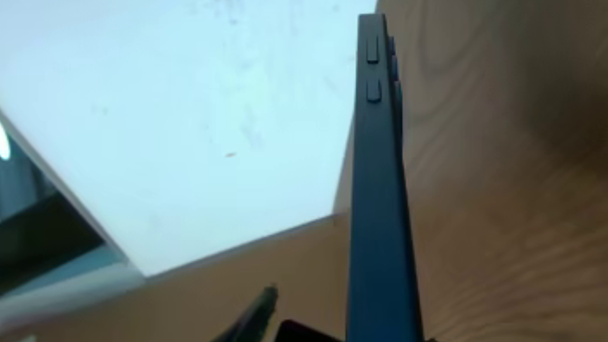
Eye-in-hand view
Figure out whether point <263, 66> or point <574, 0> is nearer the camera.
Answer: point <574, 0>
depth of point <206, 59>
Answer: 549 millimetres
Point <313, 247> — depth?
Answer: 1074 millimetres
